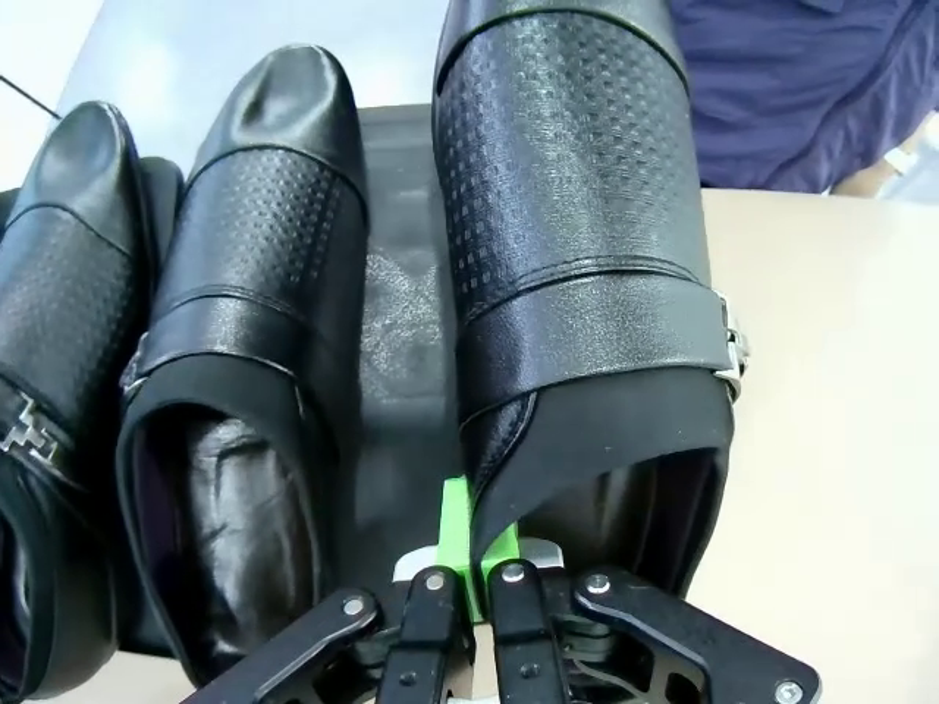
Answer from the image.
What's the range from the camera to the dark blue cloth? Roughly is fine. ~32 centimetres.
